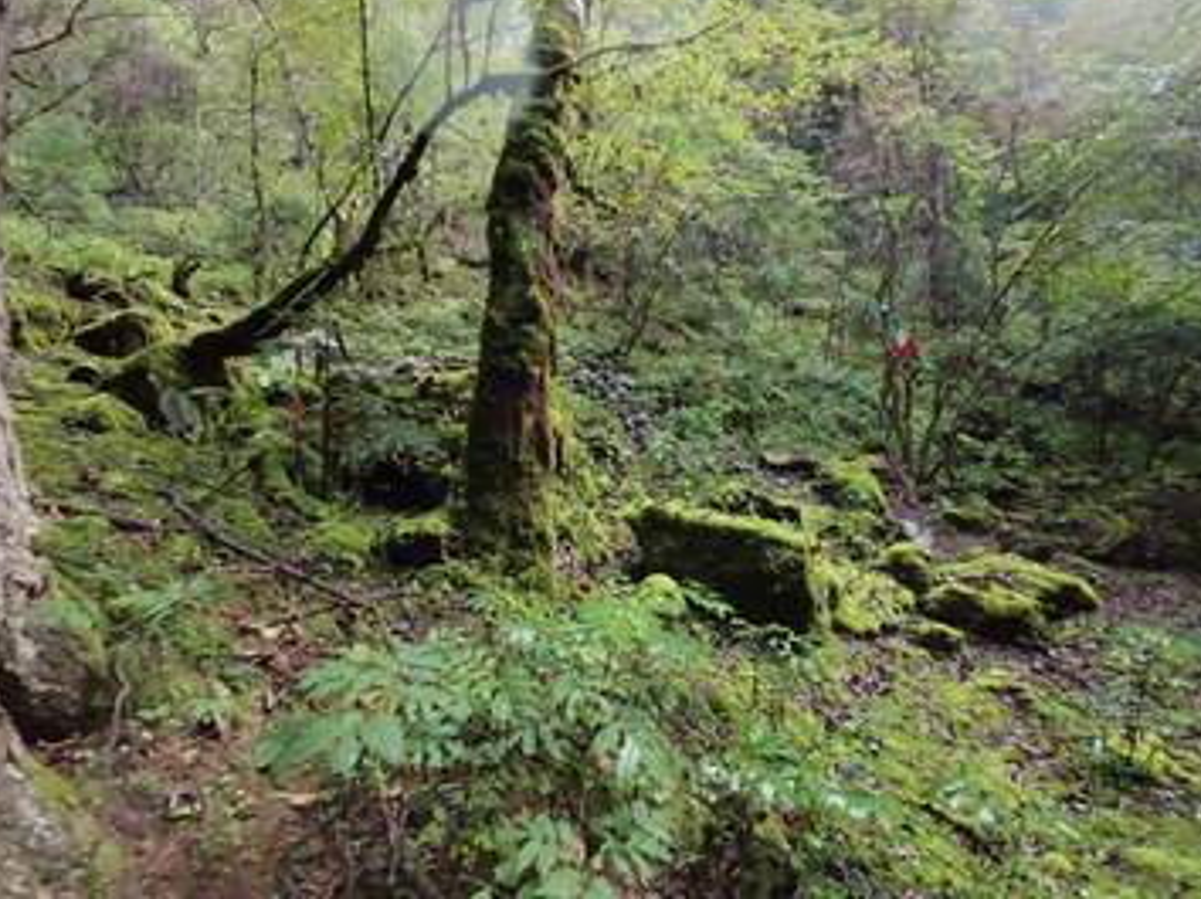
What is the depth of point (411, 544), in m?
4.254
